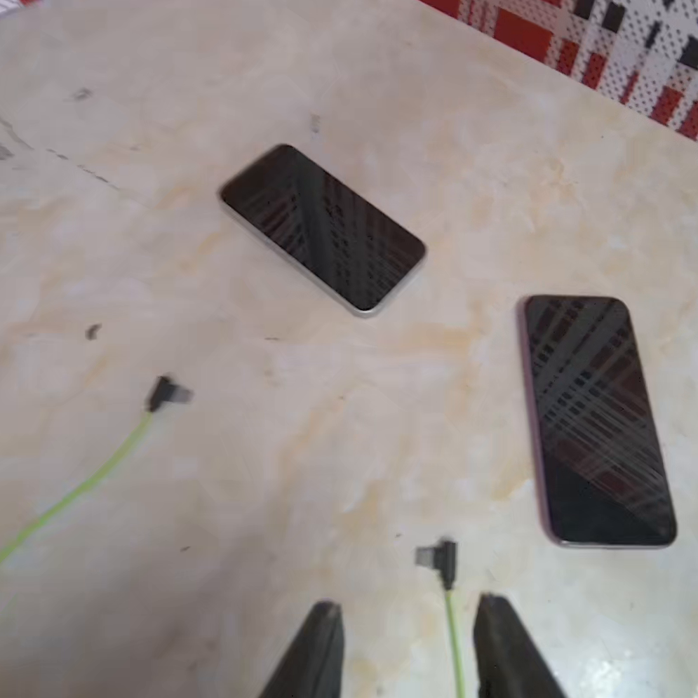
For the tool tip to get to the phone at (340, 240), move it 46 mm to the left, 7 mm up and 266 mm forward.
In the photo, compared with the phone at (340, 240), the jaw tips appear lower.
